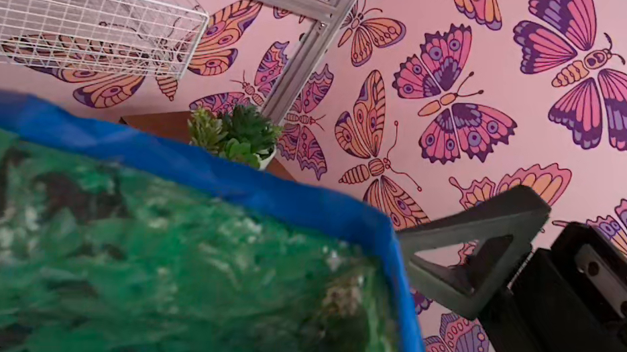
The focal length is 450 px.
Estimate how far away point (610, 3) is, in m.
0.657
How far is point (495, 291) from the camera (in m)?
0.206
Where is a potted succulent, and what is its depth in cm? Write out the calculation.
Pixel: (237, 135)
Edges: (190, 117), (276, 143)
Size in pixels = √((276 - 190)² + (143 - 117)²) = 90 px
True size ≈ 10.6 cm
Depth = focal length · true size / size in pixels = 450 · 10.6 / 90 = 53.0 cm
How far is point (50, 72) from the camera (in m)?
0.591
